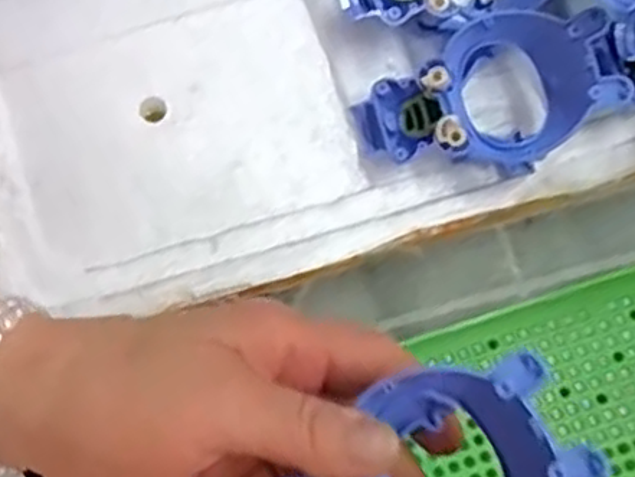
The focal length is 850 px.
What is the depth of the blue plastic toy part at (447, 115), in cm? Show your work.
Edge pixels: (383, 158), (605, 15)
Real span: about 11.1 cm
Span in pixels = sqrt((605 - 383)^2 + (158 - 15)^2) = 264 px
Distance = focal length * real span / span in pixels = 850 * 11.1 / 264 = 35.7 cm
